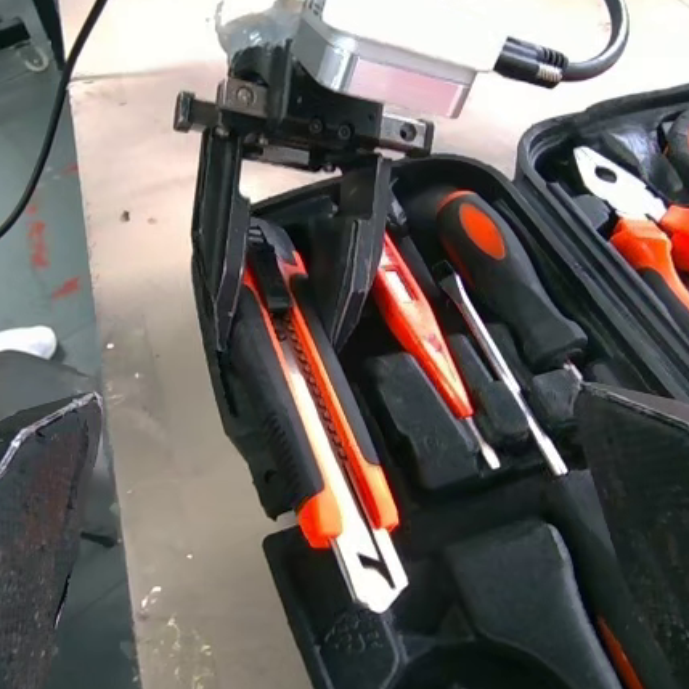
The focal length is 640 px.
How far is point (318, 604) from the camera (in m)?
0.172
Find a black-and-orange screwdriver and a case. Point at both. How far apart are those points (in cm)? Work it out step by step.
Black-and-orange screwdriver: pixel (481, 241), depth ≈ 23.6 cm
Case: pixel (551, 607), depth ≈ 17.2 cm
Offset across the image ≈ 11.0 cm
Depth offset = 23.6 - 17.2 = 6.4 cm
Distance = sqrt(offset across the image^2 + depth offset^2) = sqrt(11.0^2 + 6.4^2) = 12.7 cm
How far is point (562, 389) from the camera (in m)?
0.204
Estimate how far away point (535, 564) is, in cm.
17.9
